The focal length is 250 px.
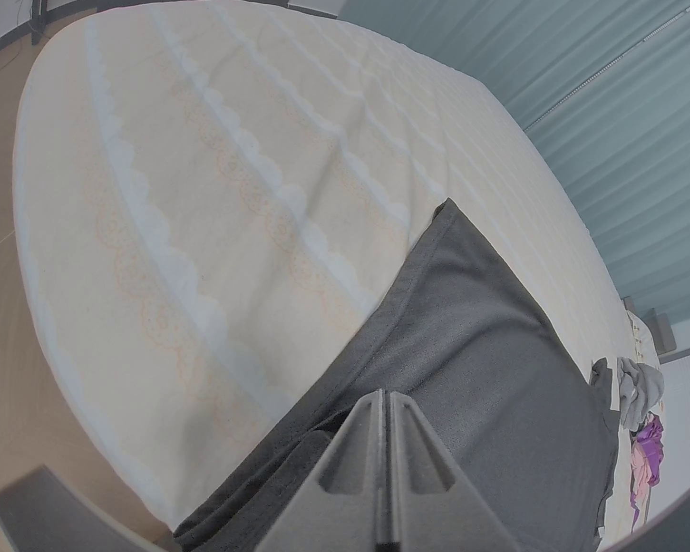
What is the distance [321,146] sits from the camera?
0.602 ft

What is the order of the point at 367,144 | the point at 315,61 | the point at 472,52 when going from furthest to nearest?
the point at 472,52, the point at 315,61, the point at 367,144

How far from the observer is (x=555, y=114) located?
2.954ft

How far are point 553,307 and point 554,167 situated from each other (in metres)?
1.354

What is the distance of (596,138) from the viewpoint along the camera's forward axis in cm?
78.8

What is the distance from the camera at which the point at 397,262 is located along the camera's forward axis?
0.580ft

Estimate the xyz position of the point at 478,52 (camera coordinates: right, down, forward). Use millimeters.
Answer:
(754, -1389, 1027)

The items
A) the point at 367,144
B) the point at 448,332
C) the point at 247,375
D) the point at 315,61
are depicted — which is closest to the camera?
the point at 247,375

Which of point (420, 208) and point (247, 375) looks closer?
point (247, 375)

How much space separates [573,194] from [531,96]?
0.636m

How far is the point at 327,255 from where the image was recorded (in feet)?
0.504

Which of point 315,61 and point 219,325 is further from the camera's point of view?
point 315,61

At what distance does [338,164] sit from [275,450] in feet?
0.623

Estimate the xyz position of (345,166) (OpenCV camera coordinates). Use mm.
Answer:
(-1, -88, 189)

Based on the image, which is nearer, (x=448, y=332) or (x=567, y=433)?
(x=448, y=332)

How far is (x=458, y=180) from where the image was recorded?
10.80 inches

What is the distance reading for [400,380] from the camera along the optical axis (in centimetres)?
13.7

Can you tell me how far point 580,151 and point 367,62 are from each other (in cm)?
144.0

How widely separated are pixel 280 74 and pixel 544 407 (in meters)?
0.440

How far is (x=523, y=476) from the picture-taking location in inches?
5.61

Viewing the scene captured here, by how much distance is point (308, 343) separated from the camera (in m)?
0.129

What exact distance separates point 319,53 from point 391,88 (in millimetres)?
114

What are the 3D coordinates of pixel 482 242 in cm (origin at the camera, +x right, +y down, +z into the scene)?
(13.4, -3.3, 21.6)
